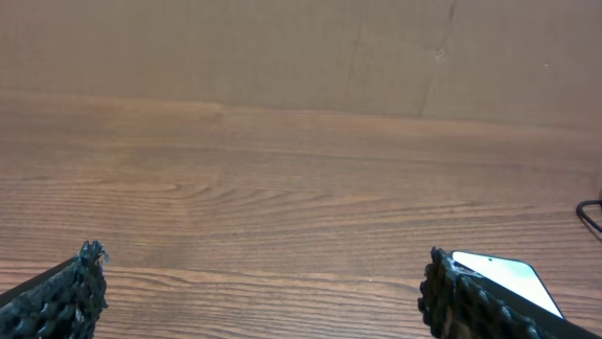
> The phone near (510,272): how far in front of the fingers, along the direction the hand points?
roughly 6.3 in
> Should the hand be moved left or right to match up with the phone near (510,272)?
right
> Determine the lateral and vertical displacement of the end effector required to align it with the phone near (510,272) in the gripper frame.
8.8 in right and 6.5 in down
